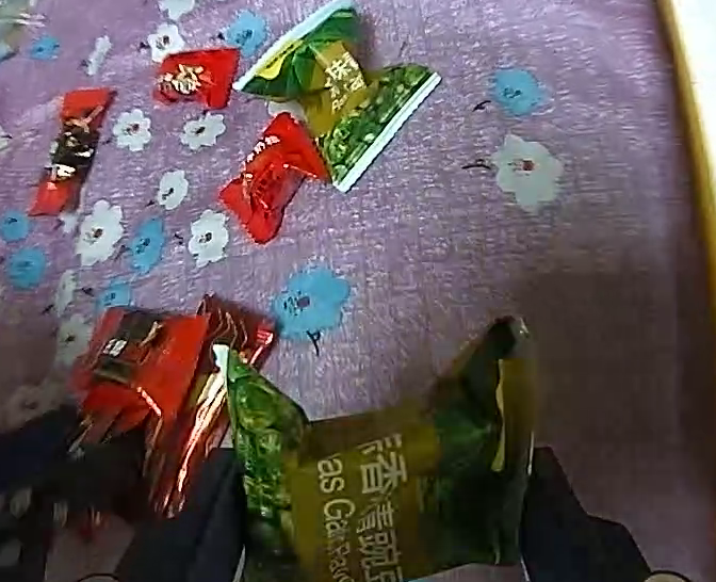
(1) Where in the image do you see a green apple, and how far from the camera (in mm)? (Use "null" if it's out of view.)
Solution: null
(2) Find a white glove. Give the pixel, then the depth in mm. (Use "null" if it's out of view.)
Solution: null
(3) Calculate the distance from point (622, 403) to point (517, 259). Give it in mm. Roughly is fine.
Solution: Just about 55 millimeters.
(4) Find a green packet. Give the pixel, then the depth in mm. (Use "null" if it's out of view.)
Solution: (385, 491), 97 millimeters
